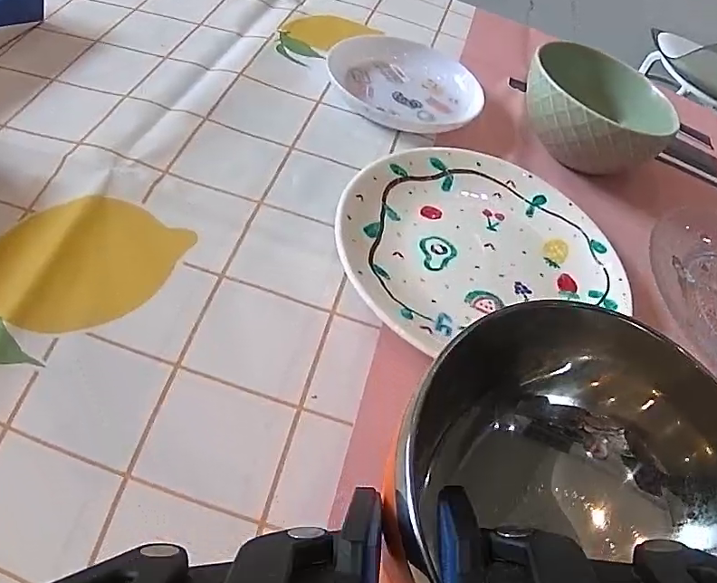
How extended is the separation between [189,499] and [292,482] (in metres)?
0.036

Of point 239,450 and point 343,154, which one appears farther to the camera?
point 343,154

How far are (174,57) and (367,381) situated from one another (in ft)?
0.780

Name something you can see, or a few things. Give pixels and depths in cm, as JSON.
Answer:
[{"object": "tabletop", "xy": [123, 119], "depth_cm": 32.6}]

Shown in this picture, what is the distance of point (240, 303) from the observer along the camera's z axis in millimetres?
270

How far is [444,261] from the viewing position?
303 mm

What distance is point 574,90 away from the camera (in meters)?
0.404

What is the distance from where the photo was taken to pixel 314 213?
12.33 inches

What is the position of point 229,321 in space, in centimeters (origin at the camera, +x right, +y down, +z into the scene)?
(-5.1, 1.1, 26.2)

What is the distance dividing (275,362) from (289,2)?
0.980 ft

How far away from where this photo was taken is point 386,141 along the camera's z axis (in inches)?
14.38

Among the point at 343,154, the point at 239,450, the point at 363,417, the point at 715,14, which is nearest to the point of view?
the point at 239,450

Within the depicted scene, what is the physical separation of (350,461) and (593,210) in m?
0.218

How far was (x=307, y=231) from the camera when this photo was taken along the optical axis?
0.304 m

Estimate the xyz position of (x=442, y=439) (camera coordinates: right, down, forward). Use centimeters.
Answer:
(2.1, 3.7, 16.5)

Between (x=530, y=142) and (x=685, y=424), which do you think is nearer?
(x=685, y=424)

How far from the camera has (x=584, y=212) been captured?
14.41 inches

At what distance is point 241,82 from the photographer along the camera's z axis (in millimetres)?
368
